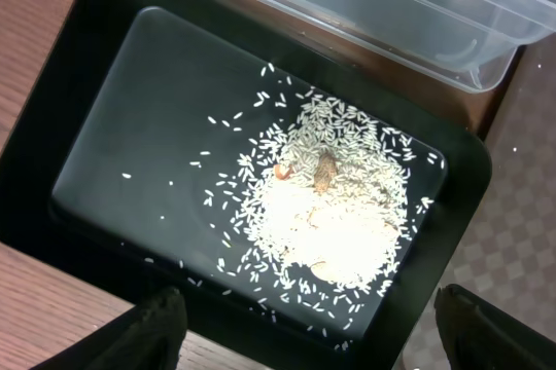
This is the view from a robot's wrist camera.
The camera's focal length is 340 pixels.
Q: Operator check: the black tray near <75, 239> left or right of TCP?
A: Left.
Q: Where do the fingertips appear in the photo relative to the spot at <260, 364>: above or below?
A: Above.
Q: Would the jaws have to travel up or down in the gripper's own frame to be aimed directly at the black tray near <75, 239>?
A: Down.
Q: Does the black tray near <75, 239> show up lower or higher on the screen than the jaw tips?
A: Higher.
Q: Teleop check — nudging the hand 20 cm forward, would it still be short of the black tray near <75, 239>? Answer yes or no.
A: no
